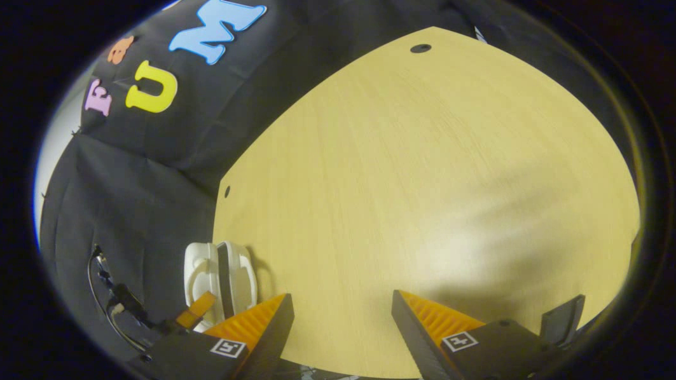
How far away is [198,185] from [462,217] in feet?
4.387

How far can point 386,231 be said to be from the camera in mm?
265

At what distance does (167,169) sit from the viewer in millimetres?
887

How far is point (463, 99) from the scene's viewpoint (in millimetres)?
248

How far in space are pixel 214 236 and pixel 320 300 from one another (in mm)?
670

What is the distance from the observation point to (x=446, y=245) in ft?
0.671

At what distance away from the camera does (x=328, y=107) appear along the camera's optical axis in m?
0.478

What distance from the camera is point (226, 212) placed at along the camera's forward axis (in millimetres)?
708

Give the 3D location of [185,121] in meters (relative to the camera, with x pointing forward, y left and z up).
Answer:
(0.732, 0.730, 0.402)

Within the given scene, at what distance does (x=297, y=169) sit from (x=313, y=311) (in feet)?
1.104

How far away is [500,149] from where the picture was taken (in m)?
0.193

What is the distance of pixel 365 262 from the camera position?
0.266 meters

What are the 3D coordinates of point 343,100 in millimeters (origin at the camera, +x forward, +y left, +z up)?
(449, -14, 244)

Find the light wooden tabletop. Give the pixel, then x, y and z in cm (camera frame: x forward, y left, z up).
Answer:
(427, 197), at (24.5, -11.4, -0.9)

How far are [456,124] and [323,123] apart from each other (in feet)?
1.001

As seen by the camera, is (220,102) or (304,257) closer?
(304,257)

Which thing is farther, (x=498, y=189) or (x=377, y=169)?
(x=377, y=169)

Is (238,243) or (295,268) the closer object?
(295,268)
